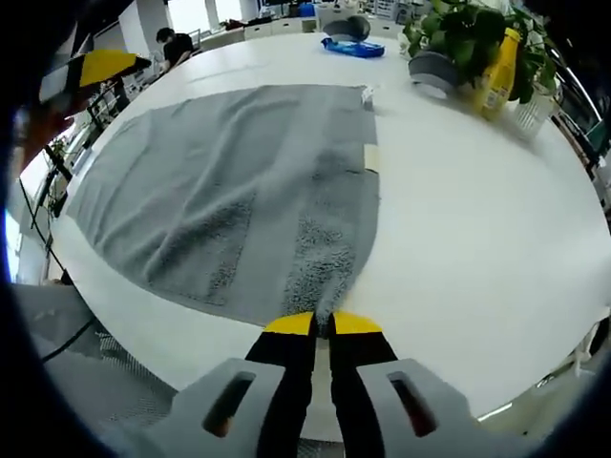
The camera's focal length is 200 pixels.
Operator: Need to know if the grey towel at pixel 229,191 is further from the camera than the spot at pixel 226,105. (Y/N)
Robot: N.
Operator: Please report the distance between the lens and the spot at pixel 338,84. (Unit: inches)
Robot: The distance between the lens and the spot at pixel 338,84 is 10.8 inches.
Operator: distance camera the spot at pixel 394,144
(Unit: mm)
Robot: The spot at pixel 394,144 sits 195 millimetres from the camera.
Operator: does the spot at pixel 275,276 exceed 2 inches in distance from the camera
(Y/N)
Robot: Y.
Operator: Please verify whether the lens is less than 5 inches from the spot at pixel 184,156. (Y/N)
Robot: N.
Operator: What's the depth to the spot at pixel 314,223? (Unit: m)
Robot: The spot at pixel 314,223 sits 0.153 metres from the camera.
